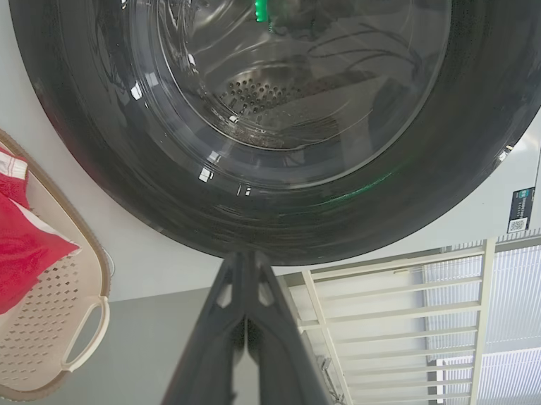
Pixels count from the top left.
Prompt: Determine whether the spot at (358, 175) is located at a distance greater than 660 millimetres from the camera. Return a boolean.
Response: false

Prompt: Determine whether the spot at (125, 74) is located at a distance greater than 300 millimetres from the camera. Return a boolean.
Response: true

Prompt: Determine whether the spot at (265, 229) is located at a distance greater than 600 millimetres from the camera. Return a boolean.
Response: false

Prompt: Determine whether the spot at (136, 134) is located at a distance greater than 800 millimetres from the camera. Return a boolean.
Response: false

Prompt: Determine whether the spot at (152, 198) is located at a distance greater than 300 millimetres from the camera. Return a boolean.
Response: true

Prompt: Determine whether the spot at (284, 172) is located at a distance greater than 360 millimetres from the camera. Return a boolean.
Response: true

